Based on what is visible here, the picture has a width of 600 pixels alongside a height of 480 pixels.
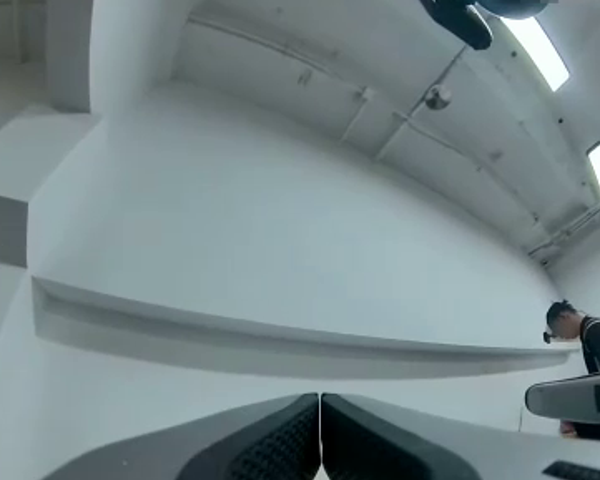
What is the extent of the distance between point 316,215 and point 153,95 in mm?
1344

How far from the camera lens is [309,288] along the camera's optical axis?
1.02m

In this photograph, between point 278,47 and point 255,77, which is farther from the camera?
point 255,77

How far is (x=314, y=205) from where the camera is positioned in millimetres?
1393

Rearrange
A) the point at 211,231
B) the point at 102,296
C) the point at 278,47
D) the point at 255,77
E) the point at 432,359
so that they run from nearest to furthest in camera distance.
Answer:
the point at 102,296 < the point at 211,231 < the point at 432,359 < the point at 278,47 < the point at 255,77

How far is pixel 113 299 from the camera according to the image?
27.99 inches

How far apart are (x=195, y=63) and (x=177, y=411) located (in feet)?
6.99

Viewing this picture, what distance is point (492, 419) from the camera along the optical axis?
44.52 inches

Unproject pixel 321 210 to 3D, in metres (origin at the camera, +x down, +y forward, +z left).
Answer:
(-0.167, 1.388, -0.118)

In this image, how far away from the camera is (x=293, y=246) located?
1.13m

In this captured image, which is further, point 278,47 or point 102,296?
point 278,47

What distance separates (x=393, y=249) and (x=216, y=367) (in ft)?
3.75

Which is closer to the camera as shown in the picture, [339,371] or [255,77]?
[339,371]

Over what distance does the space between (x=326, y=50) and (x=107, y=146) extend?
1656 millimetres

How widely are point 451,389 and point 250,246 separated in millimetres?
1388

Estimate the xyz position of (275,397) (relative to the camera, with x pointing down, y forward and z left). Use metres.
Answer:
(0.590, 0.832, 0.102)

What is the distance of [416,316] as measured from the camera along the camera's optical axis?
118.6cm

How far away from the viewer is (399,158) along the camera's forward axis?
2215mm

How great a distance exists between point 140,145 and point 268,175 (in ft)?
2.23

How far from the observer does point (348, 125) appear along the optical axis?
6.543 feet

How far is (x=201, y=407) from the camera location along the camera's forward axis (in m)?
0.72

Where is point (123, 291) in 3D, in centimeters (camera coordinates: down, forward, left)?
(15.1, 71.3, 56.8)

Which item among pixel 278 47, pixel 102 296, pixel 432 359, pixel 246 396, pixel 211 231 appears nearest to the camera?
pixel 102 296
